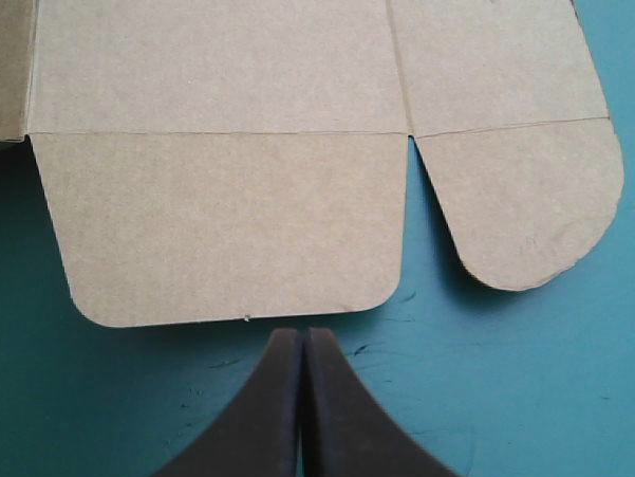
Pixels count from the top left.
- the rounded ear lateral offset: 11 centimeters to the right
- fingertips to the rounded ear along approach axis: 14 centimeters
